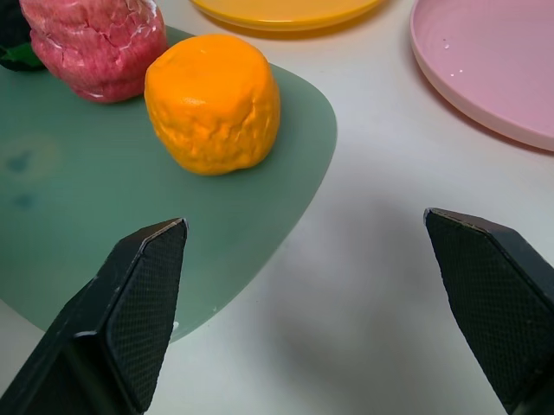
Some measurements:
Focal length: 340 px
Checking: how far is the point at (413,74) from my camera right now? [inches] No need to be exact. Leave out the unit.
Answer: 9
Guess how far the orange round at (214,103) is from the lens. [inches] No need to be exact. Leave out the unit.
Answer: 6
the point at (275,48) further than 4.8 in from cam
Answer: yes
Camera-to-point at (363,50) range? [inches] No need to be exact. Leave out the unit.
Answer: 10
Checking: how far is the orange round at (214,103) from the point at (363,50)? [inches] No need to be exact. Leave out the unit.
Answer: 6
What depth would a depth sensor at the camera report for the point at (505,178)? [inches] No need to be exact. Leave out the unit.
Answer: 7
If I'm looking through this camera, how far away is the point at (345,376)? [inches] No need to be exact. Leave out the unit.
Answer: 5
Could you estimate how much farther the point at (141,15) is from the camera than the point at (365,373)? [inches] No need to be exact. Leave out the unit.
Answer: 2
